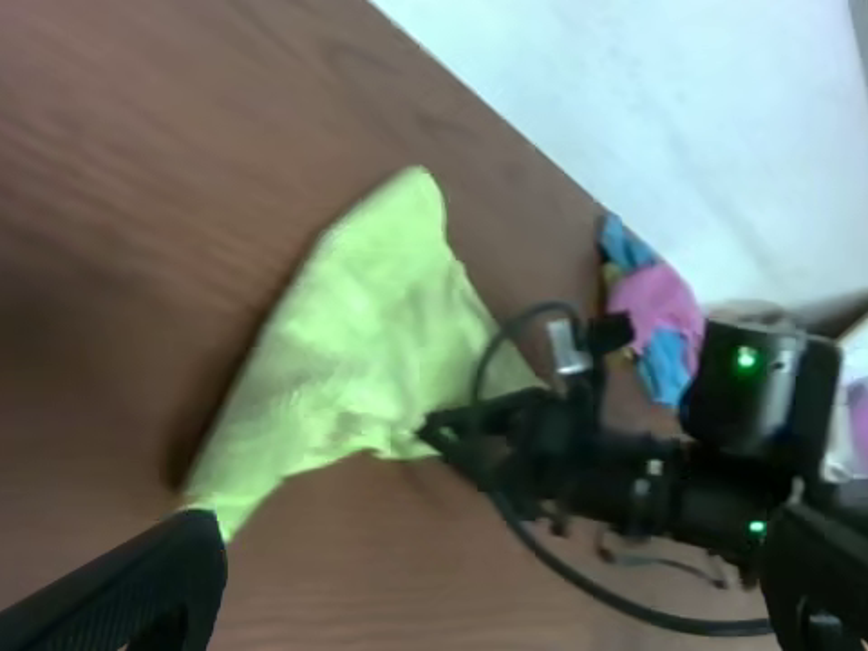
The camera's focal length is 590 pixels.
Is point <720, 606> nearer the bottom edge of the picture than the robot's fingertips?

yes

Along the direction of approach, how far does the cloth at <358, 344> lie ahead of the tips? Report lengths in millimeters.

approximately 222 mm

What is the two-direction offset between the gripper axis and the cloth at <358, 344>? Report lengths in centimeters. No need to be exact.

left: 7 cm, down: 8 cm

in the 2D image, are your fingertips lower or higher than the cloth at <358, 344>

lower

